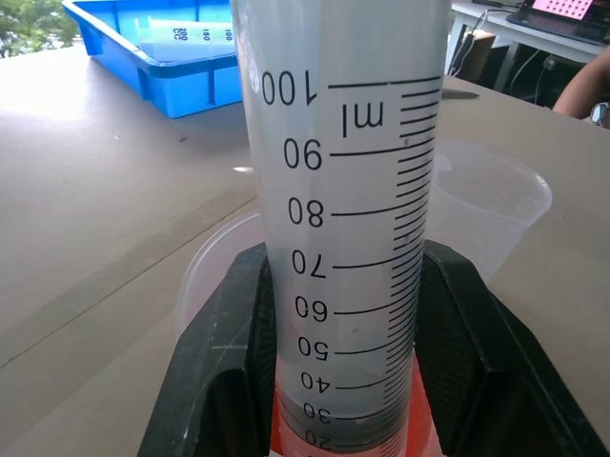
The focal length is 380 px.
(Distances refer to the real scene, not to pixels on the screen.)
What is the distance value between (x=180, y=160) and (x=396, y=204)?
0.285m

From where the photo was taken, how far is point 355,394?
0.079 m

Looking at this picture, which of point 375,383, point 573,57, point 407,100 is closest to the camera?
point 407,100

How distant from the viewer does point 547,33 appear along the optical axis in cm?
93.5

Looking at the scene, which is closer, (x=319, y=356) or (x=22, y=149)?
(x=319, y=356)

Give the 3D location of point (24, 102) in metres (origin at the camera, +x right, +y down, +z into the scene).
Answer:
(-0.271, -0.130, 0.358)

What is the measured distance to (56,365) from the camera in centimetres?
17.3

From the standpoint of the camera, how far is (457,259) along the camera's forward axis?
3.03 inches

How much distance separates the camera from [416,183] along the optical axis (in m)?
0.064

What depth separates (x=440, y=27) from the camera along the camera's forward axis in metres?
0.057

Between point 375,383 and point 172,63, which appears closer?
point 375,383

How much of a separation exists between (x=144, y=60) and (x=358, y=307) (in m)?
0.346

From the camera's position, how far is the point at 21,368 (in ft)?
0.559

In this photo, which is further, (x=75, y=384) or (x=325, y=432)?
(x=75, y=384)

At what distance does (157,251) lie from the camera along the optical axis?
23.3cm

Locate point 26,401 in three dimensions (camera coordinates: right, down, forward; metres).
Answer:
(-0.118, 0.070, 0.159)

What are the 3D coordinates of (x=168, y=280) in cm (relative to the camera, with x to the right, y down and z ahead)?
(-7.9, 2.6, 21.9)

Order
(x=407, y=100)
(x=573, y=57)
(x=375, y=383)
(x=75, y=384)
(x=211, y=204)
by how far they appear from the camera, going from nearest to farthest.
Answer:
(x=407, y=100), (x=375, y=383), (x=75, y=384), (x=211, y=204), (x=573, y=57)

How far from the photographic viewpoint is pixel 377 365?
77mm

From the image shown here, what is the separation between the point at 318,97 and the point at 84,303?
7.71 inches

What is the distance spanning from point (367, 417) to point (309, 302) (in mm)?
32

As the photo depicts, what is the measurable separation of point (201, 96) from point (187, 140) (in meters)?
0.059

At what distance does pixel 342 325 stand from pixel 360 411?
0.077ft
